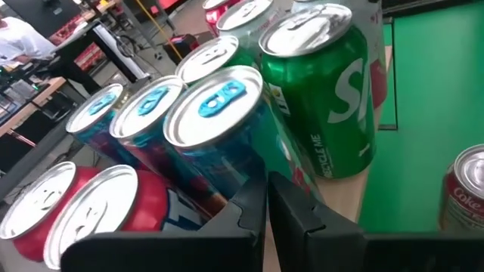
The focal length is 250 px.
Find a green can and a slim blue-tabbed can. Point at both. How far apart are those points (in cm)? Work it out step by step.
Green can: pixel (219, 54), depth ≈ 17.0 cm
Slim blue-tabbed can: pixel (221, 132), depth ≈ 9.3 cm
Gap in the image plane ≈ 5.7 cm
Depth gap = 17.0 - 9.3 = 7.7 cm
Total distance = sqrt(gap in the image plane^2 + depth gap^2) = sqrt(5.7^2 + 7.7^2) = 9.6 cm
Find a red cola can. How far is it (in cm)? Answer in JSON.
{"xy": [35, 208], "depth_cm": 14.2}
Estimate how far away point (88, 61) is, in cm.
347.5
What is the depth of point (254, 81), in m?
0.106
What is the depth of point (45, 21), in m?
2.323
